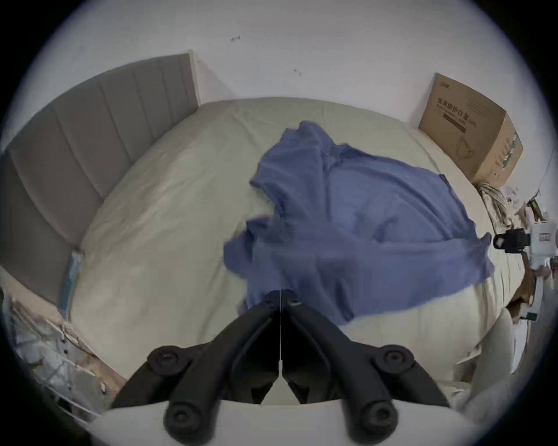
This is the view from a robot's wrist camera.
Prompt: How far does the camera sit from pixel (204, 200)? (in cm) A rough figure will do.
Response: 27 centimeters.

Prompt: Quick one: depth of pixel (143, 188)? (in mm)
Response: 296 millimeters.

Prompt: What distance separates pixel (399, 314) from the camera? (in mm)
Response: 161 millimeters.

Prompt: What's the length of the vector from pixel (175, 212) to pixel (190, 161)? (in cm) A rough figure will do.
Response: 17 centimeters.

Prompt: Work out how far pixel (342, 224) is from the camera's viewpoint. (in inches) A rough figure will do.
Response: 9 inches.

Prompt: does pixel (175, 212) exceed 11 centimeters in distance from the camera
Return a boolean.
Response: True

